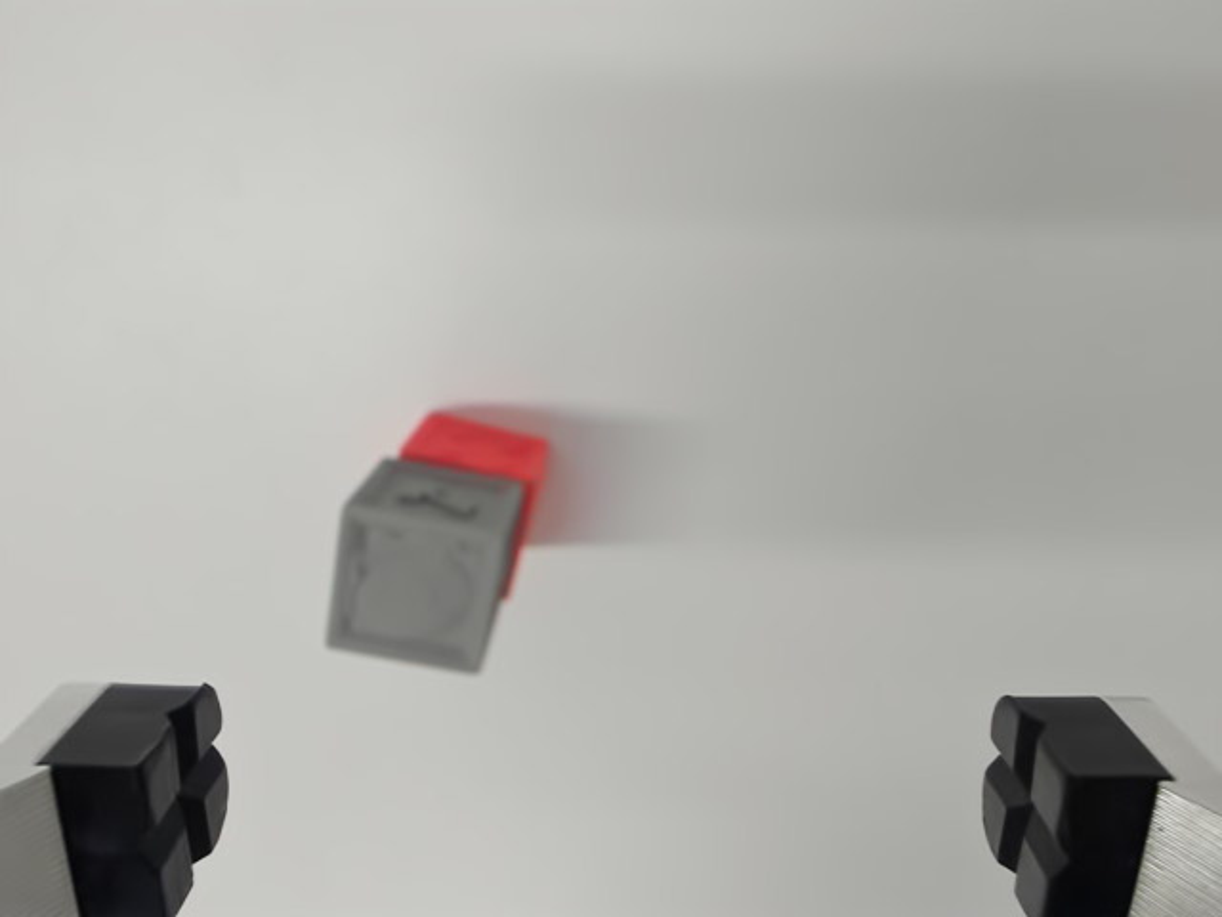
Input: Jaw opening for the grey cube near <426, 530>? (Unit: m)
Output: My estimate is 0.056 m.
